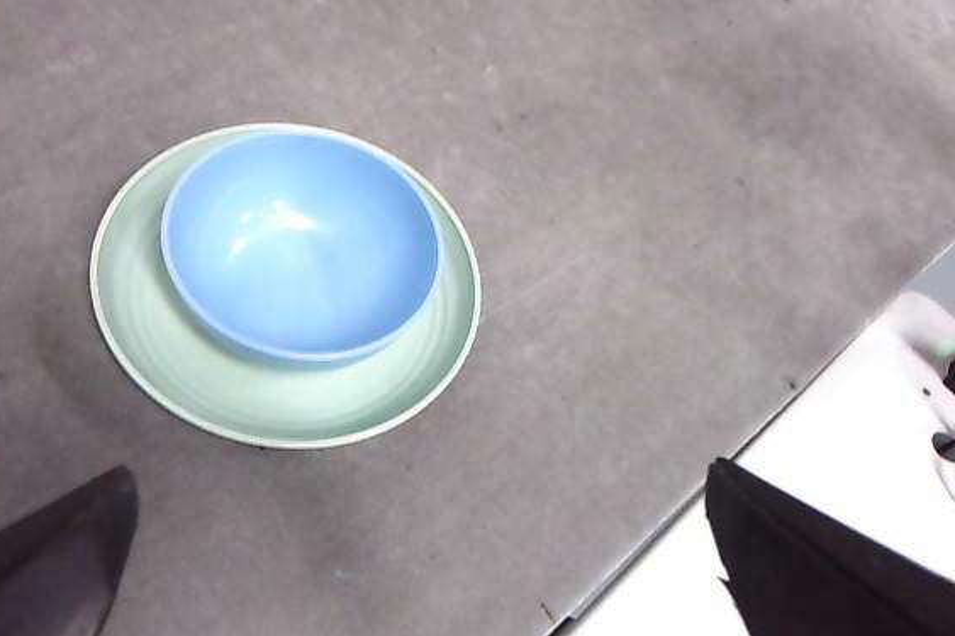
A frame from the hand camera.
- Which side of centre, left or right, is the only one the part of the green plate seen at column 248, row 401 is present in?
- Left.
- If the blue bowl seen at column 301, row 243 had to be moved to sit on the centre marker, should it go right or left?
- Right.
- If this image were split down the middle into two tiles, which tile would hold the part of the blue bowl seen at column 301, row 243, right or left?
- Left.
